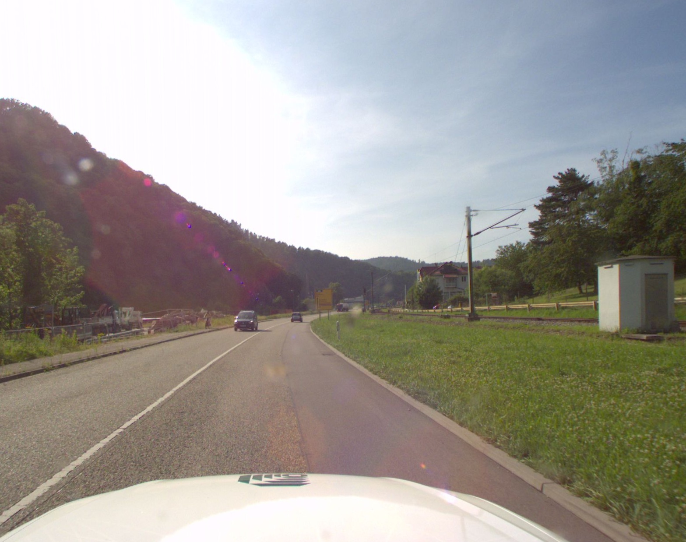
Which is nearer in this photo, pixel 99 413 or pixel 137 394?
pixel 99 413

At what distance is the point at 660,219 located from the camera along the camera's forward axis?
52539 millimetres

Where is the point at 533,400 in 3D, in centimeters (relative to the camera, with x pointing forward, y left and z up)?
(662, -267, -189)

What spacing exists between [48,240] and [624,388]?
5052 cm

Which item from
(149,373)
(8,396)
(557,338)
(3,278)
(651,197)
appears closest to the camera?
(8,396)

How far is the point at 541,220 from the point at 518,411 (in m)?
71.3

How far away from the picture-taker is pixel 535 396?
677cm

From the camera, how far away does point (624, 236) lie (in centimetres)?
5425

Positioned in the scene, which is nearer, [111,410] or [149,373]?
[111,410]

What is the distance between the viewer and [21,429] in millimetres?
4888

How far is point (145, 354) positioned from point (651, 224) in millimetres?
54462

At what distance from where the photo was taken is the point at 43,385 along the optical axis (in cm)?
810

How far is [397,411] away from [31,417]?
5.63 m

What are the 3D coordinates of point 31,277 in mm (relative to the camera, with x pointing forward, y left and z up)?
(41766, 34539, -564)

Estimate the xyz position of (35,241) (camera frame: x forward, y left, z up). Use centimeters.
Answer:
(4288, 3472, 348)

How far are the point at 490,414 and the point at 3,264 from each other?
34.8m

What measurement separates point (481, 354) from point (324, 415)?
6986 millimetres

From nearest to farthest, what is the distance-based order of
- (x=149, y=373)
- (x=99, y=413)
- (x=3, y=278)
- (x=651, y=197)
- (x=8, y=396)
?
(x=99, y=413) < (x=8, y=396) < (x=149, y=373) < (x=3, y=278) < (x=651, y=197)

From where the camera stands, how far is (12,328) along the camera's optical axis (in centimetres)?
1348

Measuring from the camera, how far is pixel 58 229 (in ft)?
146

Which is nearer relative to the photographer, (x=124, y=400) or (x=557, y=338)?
(x=124, y=400)

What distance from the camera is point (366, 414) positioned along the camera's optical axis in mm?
6506

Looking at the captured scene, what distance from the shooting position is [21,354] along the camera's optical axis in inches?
455
